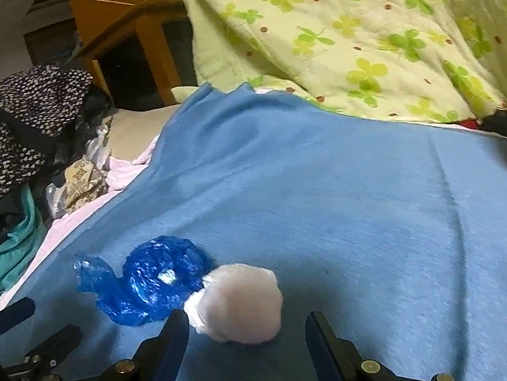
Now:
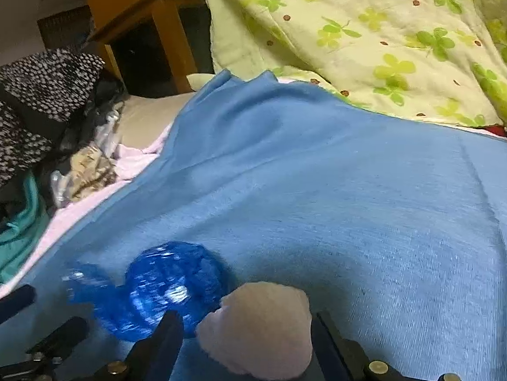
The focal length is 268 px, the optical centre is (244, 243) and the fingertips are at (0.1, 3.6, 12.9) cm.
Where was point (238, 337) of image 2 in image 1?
[218, 311]
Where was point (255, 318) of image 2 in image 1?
[233, 294]
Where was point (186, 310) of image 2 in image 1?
[175, 291]
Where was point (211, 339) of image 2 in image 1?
[196, 315]
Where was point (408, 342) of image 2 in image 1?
[367, 311]
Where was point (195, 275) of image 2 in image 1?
[181, 260]
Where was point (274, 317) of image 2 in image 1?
[248, 293]
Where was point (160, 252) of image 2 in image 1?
[153, 243]
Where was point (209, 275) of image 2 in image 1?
[193, 260]
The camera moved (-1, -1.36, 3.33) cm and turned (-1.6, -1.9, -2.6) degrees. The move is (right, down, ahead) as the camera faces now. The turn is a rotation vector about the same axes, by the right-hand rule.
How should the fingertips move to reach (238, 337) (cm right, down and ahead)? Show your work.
Match in image 1: (218, 311)
Lens distortion: too large to triangulate
Depth ≈ 13.3 cm
Right of the camera ≈ -0.3 cm
Down from the camera ≈ 4.9 cm
From the fingertips = (right, down, depth) - fingertips = (-0.3, 4.9, 13.3) - (0.1, 3.6, 12.9) = (-0.4, 1.3, 0.4) cm
Is that point where the fingertips would close? maybe
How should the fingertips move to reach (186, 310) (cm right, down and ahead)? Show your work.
Match in image 1: (175, 291)
Lens distortion: small
Without the rotation = (175, 291) rotated by (1.6, 1.9, 2.6) degrees = (183, 280)
Shift in y = 280 - 310 = -30 px
Pixels from centre = 280 - 243 = 37 px
Depth = (focal length · move down - pixels from centre · move ahead) / shift = (268 · (-1.36) - 37 · 3.33) / (-30) = (-364.48 - 123.21) / (-30) = -487.69 / (-30) = 16.3 cm
Right of the camera ≈ -3.6 cm
Down from the camera ≈ 4.2 cm
From the fingertips = (right, down, depth) - fingertips = (-3.6, 4.2, 16.3) - (0.1, 3.6, 12.9) = (-3.7, 0.6, 3.4) cm
Is that point where the fingertips would close? no
